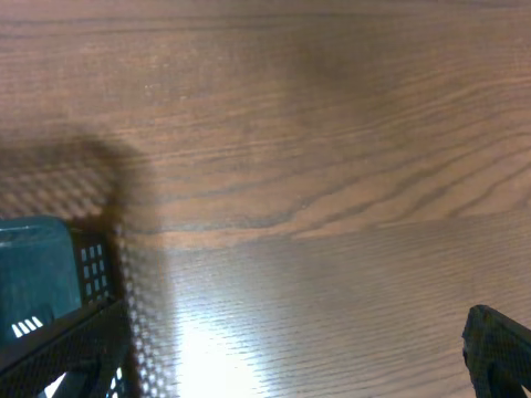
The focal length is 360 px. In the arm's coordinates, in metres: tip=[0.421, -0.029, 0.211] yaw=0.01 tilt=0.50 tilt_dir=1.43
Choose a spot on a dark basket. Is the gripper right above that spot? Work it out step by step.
Dark basket: at (9, 275)
Going straight down, the gripper lands at: (272, 254)
Offset right in the image ≈ -0.217 m
Offset up in the image ≈ -0.019 m
Image right, in the arm's axes = (cos(yaw), sin(yaw)) = (cos(0.01), sin(0.01)) = (1.000, 0.010)
Image up, in the arm's axes = (-sin(yaw), cos(yaw)) = (-0.010, 1.000)
Move = offset right × image right + offset up × image up = -0.217 × (1.000, 0.010) + (-0.019) × (-0.010, 1.000) = (-0.217, -0.021) m
New position = tip + move = (0.421, -0.029) + (-0.217, -0.021) = (0.204, -0.050) m
Distance to move = √((-0.217)² + (-0.021)²) = 0.218 m
Lined up (within 0.02 m)? 0.218 ≥ 0.02, so no
